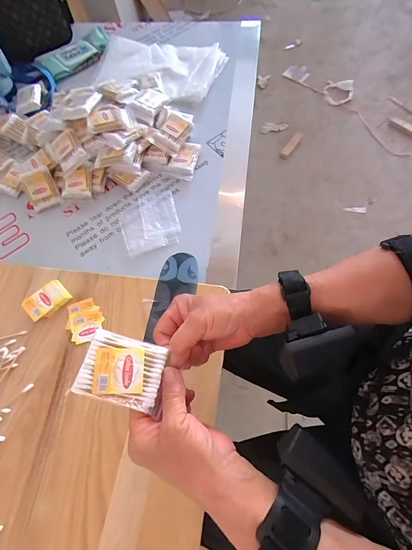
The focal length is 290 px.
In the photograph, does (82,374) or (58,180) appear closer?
(82,374)

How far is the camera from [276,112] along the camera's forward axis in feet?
4.247

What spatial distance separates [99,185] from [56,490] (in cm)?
49.7

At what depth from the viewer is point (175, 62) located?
734 mm

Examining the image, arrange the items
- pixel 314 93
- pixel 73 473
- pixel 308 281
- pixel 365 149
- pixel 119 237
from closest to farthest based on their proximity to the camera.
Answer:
pixel 308 281 < pixel 73 473 < pixel 119 237 < pixel 365 149 < pixel 314 93

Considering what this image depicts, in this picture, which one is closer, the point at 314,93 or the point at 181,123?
the point at 181,123

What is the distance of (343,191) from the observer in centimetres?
109.9

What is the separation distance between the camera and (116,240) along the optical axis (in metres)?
0.539

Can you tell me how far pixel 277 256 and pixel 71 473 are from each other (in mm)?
848

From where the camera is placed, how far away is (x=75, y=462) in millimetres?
348

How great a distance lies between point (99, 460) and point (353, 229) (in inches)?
40.37

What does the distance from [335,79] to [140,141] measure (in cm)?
120.2

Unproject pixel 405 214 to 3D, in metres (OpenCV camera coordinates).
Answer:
(0.708, -0.213, 1.023)

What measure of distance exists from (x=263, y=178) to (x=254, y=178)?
0.038 meters

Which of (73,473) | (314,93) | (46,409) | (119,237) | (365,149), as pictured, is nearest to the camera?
(73,473)

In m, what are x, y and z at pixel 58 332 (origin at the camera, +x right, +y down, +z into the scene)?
(-0.214, 0.083, 0.418)

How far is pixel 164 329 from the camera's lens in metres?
0.306

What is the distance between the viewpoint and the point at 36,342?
412mm

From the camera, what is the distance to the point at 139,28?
81.5 cm

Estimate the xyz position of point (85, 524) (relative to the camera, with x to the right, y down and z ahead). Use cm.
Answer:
(-13.5, 28.0, 32.3)

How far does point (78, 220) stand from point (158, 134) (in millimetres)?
237

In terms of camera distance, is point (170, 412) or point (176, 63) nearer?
point (170, 412)

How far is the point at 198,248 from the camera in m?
0.535
